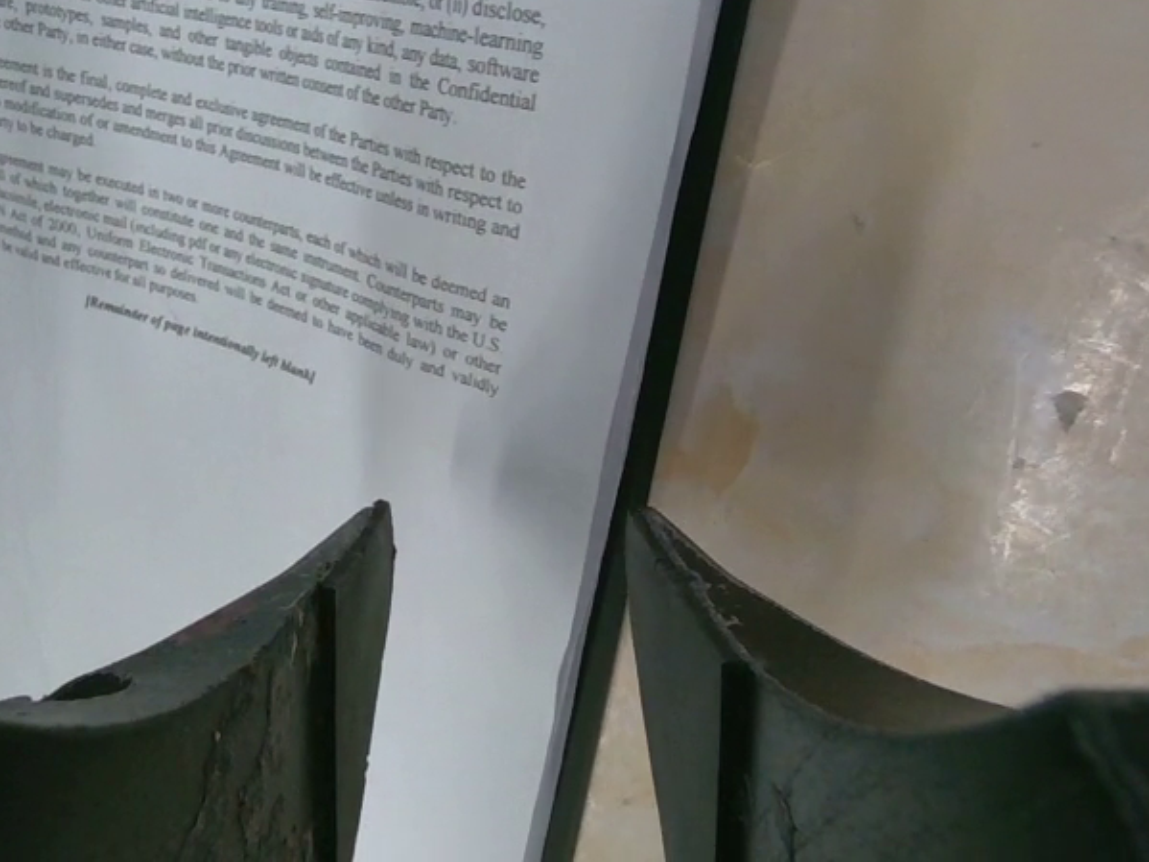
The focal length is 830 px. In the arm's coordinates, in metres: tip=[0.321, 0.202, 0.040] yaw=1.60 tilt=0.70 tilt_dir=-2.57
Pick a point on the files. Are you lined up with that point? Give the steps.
Files: at (196, 519)
Where the gripper would land if lowered vertically: (556, 477)
Gap right in the picture ≈ -0.099 m
Gap up in the picture ≈ -0.027 m
Picture right, in the arm's axes = (cos(yaw), sin(yaw)) = (cos(1.60), sin(1.60)) = (-0.029, 1.000)
Picture up, in the arm's axes = (-sin(yaw), cos(yaw)) = (-1.000, -0.029)
Move = gap right * picture right + gap up * picture up = -0.099 * (-0.029, 1.000) + (-0.027) * (-1.000, -0.029) = (0.030, -0.098) m
Goal = tip + move = (0.321, 0.202) + (0.030, -0.098) = (0.351, 0.104) m
Distance to move = sqrt(0.030^2 + (-0.098)^2) = 0.102 m
Lined up (within 0.02 m)? 0.102 >= 0.02, so no
